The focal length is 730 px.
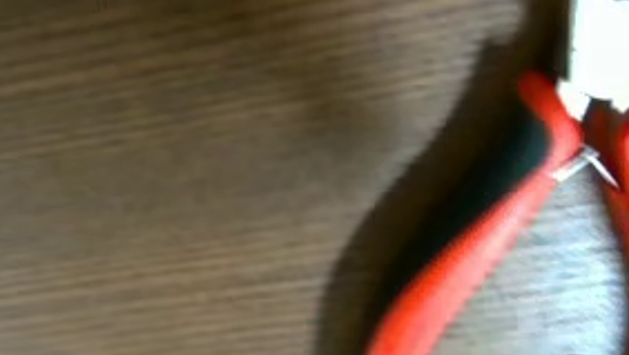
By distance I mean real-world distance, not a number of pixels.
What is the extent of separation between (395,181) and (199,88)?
0.039 m

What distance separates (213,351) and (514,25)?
8.4cm

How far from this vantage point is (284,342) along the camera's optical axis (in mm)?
147

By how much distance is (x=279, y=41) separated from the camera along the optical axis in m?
0.122

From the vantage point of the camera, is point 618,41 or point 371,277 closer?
point 618,41

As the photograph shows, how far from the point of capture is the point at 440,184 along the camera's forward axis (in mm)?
134

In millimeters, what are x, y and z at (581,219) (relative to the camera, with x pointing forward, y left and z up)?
(138, -47, -7)

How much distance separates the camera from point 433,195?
0.134m

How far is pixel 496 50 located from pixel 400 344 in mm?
53

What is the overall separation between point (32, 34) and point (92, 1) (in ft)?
0.041

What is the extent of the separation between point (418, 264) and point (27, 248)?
7.3 cm

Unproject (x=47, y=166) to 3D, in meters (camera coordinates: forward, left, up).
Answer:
(0.129, 0.049, 0.002)

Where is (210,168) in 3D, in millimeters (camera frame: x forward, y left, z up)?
(131, 19, 2)

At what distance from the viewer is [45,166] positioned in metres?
0.129

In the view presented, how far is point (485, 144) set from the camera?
131 mm

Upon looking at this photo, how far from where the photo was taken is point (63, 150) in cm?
12.8

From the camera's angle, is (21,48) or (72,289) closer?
(21,48)

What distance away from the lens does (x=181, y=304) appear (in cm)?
14.2

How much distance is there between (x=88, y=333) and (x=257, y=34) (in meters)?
0.071

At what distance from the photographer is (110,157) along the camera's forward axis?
0.129 m

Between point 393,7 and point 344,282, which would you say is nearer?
point 393,7
